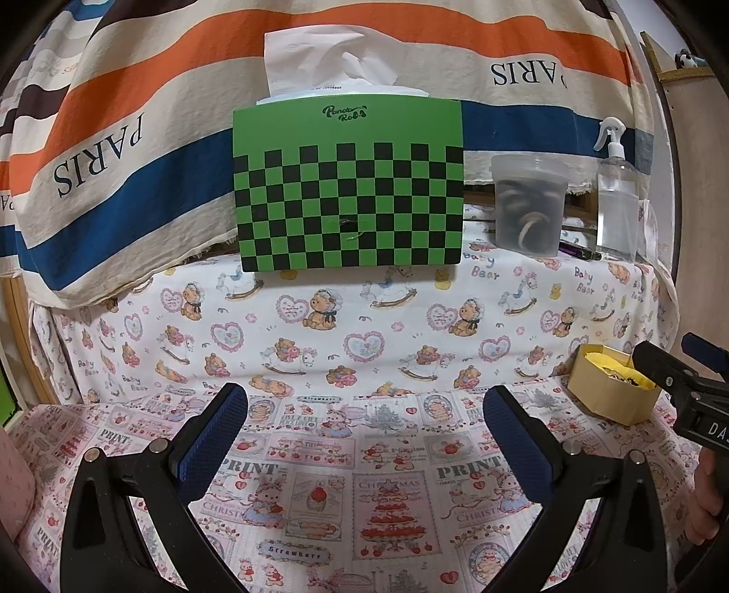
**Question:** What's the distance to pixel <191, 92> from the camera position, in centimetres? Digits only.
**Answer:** 16.3

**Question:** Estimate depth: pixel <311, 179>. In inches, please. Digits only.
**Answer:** 7.1

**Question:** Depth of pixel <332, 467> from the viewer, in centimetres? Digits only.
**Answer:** 18.6

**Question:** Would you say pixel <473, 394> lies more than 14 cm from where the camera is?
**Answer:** Yes.

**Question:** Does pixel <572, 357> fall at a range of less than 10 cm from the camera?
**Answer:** No.

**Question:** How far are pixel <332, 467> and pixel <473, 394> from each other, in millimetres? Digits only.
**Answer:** 159

